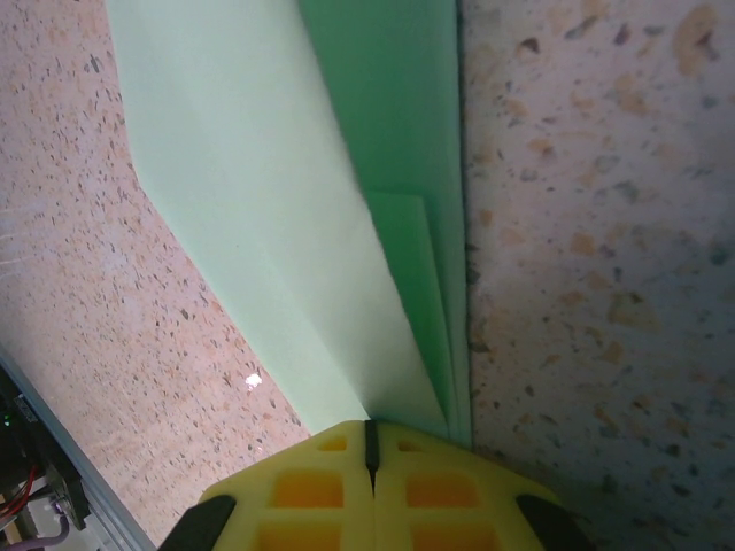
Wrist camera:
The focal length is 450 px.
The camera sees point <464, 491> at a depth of 0.07 m.
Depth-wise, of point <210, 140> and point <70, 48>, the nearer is point <210, 140>.
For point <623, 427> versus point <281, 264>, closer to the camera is point <623, 427>.
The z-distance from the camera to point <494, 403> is 0.07 m.
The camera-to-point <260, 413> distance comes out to 0.13 m.
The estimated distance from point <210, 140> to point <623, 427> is 0.09 m.
